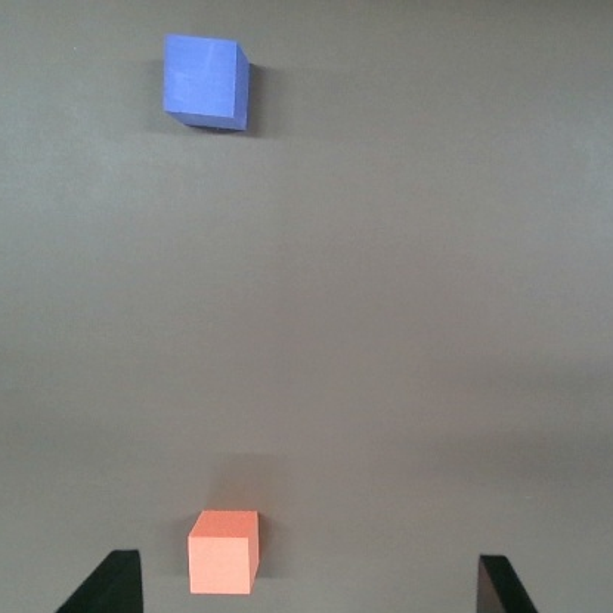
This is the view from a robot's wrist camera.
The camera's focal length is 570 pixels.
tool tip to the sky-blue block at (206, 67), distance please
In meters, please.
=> 0.439 m away.
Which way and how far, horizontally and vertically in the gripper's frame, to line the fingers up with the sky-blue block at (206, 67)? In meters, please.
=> It's 0.106 m left and 0.261 m up.
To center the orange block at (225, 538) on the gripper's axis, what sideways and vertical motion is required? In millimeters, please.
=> Go 111 mm left and 165 mm down.
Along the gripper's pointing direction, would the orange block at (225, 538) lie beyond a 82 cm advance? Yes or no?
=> no
